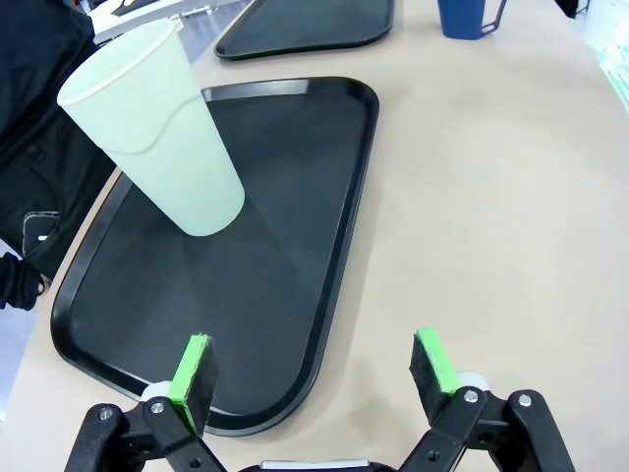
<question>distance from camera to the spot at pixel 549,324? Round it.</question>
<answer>about 19cm</answer>
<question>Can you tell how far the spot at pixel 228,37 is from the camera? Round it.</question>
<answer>about 49cm</answer>
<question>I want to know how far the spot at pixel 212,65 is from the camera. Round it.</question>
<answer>about 46cm</answer>
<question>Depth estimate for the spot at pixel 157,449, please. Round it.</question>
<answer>about 9cm</answer>
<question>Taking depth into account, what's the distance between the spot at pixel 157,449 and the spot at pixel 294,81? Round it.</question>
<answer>about 36cm</answer>
